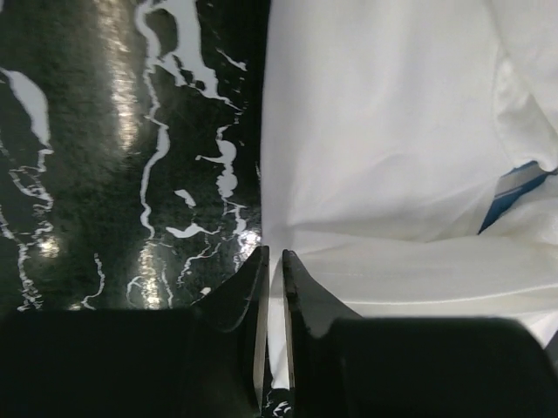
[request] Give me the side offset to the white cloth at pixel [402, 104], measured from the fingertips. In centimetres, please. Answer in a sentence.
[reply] The left-right offset of the white cloth at pixel [402, 104] with respect to the end effector is 5.2 centimetres right.
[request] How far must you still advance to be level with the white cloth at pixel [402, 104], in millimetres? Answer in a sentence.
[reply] The approach depth from the fingertips to the white cloth at pixel [402, 104] is about 42 millimetres.
